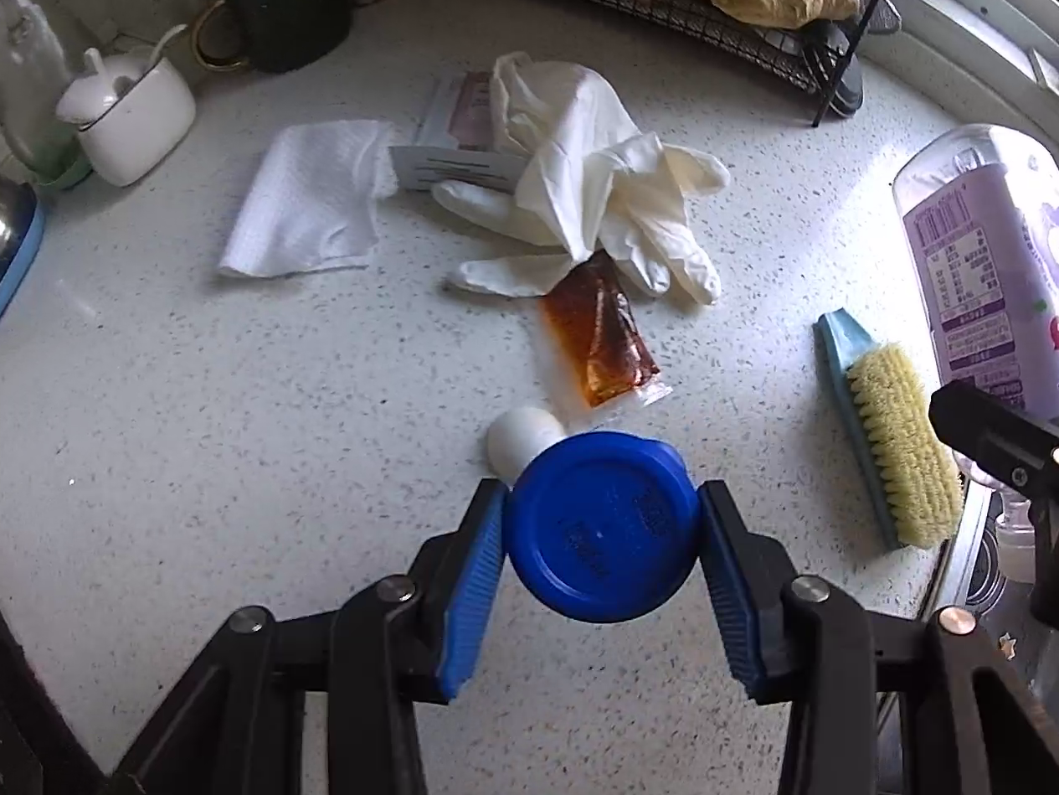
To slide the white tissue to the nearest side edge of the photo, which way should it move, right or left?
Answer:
left
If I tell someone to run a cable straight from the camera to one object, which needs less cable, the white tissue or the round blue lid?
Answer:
the round blue lid
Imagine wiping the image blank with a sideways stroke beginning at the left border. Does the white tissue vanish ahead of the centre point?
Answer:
yes
